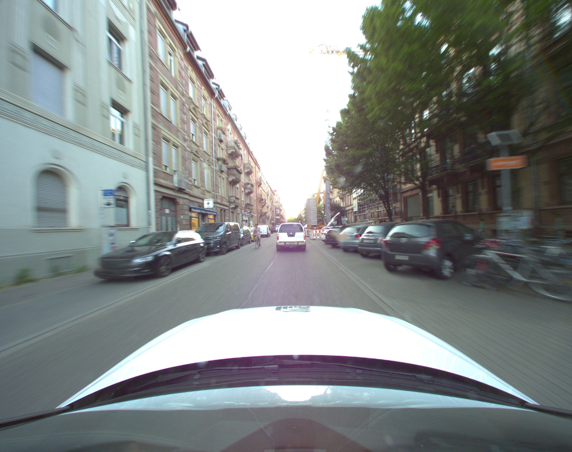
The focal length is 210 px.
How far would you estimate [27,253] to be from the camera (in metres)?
6.33

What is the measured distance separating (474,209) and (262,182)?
4687 cm

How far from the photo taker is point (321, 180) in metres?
34.3

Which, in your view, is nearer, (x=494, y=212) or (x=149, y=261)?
(x=149, y=261)

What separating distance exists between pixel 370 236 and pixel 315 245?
7.46 metres

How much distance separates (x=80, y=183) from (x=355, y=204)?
35302 millimetres

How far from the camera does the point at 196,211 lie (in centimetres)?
1744

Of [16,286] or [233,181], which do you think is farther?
[233,181]

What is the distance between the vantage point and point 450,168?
16.8 m

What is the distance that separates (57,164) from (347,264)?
10.7 m

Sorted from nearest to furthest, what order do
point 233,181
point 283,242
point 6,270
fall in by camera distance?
point 6,270
point 283,242
point 233,181

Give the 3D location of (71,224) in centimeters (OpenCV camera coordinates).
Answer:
(-809, 0, 792)

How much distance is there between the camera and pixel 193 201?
17169 millimetres

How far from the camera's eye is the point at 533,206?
10601 mm

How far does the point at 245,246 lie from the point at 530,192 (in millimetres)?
16814

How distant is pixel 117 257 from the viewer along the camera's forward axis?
5.91 meters

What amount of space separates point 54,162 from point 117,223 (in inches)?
141

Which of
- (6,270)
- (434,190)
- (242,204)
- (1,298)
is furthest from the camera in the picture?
(242,204)

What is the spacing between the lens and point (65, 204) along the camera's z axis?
7.79 meters

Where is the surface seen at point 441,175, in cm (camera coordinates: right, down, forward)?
(1106, -357, 1563)

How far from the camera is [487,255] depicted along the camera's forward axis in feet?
15.0

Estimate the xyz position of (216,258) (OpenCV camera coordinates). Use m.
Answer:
(-3.62, 1.63, 10.46)

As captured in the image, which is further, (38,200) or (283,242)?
(283,242)
